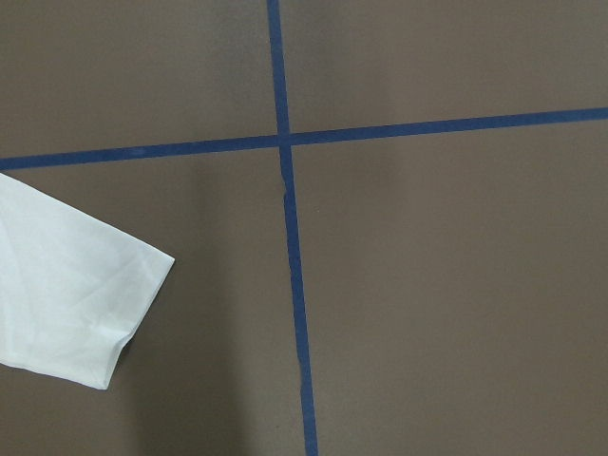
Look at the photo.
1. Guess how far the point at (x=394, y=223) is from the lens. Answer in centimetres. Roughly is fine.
37 centimeters
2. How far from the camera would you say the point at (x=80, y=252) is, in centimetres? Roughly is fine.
36 centimeters
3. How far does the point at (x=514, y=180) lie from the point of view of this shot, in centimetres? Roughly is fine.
37 centimeters
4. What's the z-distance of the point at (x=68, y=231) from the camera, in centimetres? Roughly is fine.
36 centimeters
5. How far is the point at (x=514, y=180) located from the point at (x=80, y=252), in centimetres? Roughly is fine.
37 centimeters
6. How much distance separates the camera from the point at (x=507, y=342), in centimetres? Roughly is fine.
37 centimeters
